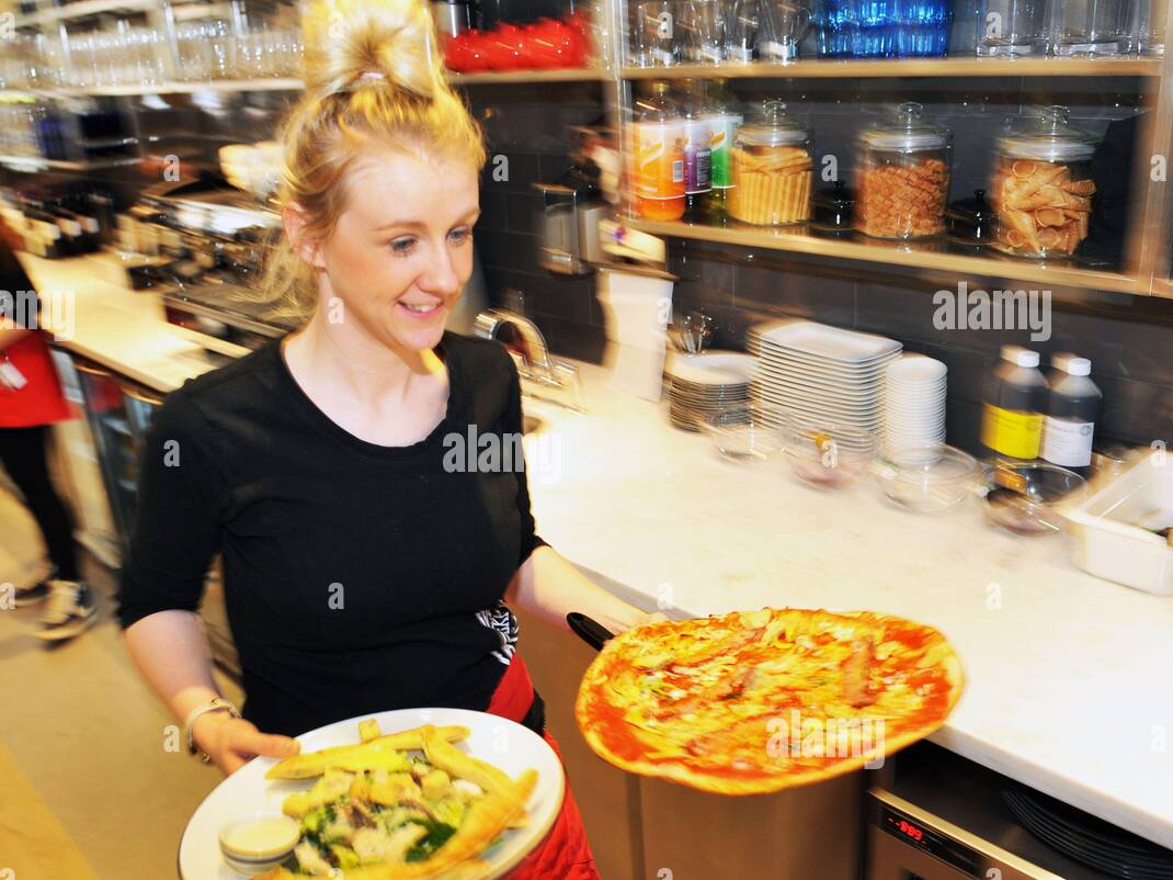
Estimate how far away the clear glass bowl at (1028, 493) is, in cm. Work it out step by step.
Edges: (984, 483), (1085, 483)
Physical span ≈ 17.7 cm
Span in pixels = 1085 - 984 = 101 px
Focal length ≈ 1090 px
Distance from the camera = focal length · physical span / span in pixels = 1090 · 17.7 / 101 = 191.0 cm
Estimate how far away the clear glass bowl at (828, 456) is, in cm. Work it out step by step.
Edges: (784, 448), (873, 448)
Physical span ≈ 17.7 cm
Span in pixels = 873 - 784 = 89 px
Distance from the camera = focal length · physical span / span in pixels = 1090 · 17.7 / 89 = 216.8 cm
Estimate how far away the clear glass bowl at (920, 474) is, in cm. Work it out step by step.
Edges: (876, 484), (979, 475)
Physical span ≈ 19.6 cm
Span in pixels = √((979 - 876)² + (484 - 475)²) = 103 px
Distance from the camera = focal length · physical span / span in pixels = 1090 · 19.6 / 103 = 207.4 cm
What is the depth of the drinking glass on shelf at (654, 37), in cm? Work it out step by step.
Edges: (654, 0), (654, 66)
Physical span ≈ 13.6 cm
Span in pixels = 66 - 0 = 66 px
Distance from the camera = focal length · physical span / span in pixels = 1090 · 13.6 / 66 = 224.6 cm
